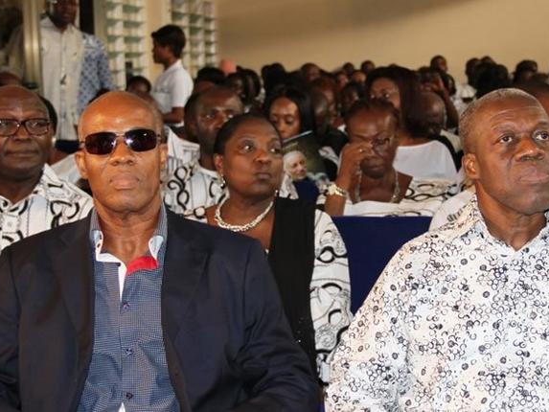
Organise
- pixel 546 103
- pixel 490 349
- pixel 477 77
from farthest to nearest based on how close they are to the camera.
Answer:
pixel 477 77
pixel 546 103
pixel 490 349

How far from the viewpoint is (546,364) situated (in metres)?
2.29

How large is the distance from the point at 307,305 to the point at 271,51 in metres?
16.2

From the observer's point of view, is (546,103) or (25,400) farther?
(546,103)

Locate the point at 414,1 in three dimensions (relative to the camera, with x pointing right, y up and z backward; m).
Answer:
(2.62, 3.83, -19.30)

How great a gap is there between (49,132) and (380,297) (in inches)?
68.1

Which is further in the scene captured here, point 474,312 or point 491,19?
point 491,19

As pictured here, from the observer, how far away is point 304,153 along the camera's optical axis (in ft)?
18.5

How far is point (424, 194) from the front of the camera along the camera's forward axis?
4.58 meters

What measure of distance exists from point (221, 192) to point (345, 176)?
60cm

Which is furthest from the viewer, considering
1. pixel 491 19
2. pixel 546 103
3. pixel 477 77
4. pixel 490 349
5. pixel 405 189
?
pixel 491 19

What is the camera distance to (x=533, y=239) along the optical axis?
2430 mm

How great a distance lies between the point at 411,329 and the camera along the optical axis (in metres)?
2.42

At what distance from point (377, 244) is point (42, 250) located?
1.42 metres

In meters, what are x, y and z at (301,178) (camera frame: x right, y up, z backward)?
(0.14, 0.14, -5.46)

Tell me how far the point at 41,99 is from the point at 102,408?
225 cm

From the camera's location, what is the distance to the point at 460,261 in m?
2.43

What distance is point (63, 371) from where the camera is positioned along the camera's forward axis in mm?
2369

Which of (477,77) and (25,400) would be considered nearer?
(25,400)

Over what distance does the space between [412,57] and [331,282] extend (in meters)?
16.2

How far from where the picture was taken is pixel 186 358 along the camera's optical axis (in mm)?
2371

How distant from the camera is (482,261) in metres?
2.41

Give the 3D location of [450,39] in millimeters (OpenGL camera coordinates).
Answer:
(3284, 3098, -19170)
